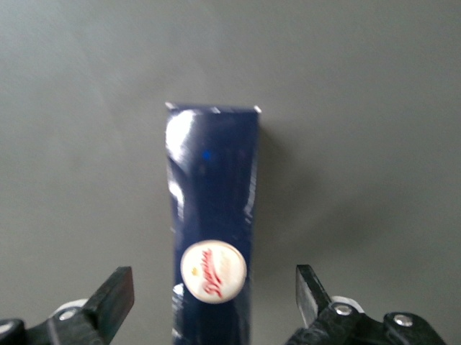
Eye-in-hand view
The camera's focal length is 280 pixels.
Input: Provide the 3D position vector of the round white sticker in the camera's frame, axes x right, y down, z forward, in inches.
Output: [-0.4, 1.9, 5.7]
